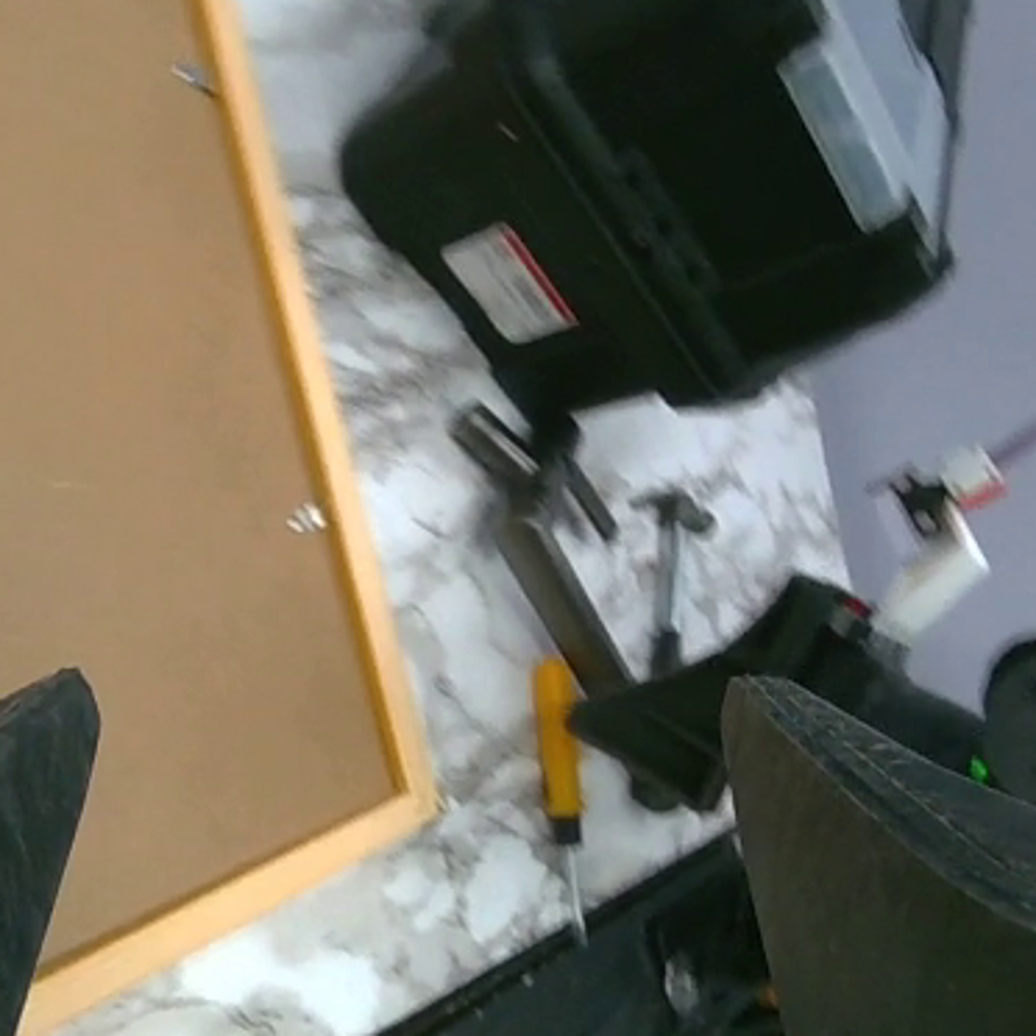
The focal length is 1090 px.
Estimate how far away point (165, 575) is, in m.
0.38
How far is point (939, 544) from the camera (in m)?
0.42
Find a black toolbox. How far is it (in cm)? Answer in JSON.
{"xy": [661, 151], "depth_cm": 41.3}
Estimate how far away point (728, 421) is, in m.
0.73
